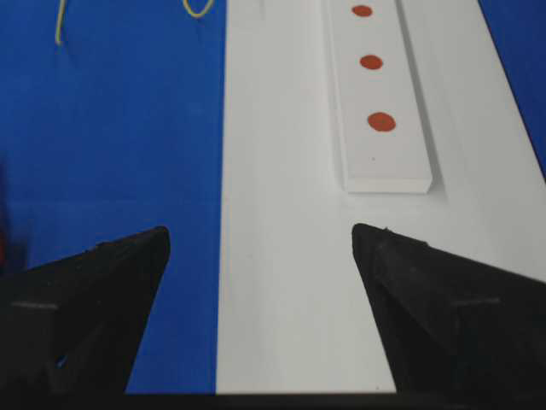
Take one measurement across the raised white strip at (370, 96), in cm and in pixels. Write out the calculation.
Actual span ~ 6.0 cm
Endpoints: (332, 102), (416, 91)
Span in pixels = sqrt((416 - 332)**2 + (102 - 91)**2) = 85 px
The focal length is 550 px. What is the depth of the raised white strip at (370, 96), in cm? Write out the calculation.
Depth = focal length * actual span / span in pixels = 550 * 6.0 / 85 = 38.8 cm
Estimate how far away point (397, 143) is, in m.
0.372
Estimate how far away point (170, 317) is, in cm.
31.8
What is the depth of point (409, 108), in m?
0.388
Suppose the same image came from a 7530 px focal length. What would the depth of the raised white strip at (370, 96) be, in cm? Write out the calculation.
Depth = focal length * actual span / span in pixels = 7530 * 6.0 / 85 = 531.5 cm
